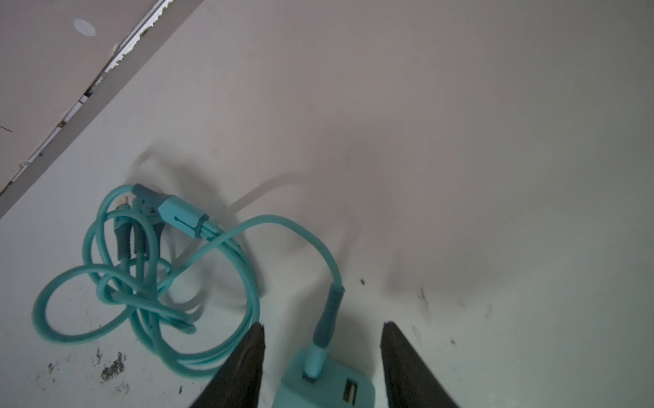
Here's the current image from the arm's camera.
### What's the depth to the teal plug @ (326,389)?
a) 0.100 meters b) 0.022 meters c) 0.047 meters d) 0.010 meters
a

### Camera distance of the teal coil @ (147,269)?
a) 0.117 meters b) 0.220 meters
a

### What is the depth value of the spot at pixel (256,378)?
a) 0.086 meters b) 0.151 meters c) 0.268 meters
a

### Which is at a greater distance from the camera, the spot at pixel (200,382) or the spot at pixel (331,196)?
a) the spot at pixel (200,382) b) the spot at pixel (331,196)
a

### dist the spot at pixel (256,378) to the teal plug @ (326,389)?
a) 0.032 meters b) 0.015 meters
a

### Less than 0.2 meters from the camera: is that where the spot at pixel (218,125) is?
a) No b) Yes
b

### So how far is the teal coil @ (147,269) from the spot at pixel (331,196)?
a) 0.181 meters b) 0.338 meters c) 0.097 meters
c

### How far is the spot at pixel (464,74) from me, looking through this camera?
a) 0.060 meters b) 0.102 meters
b

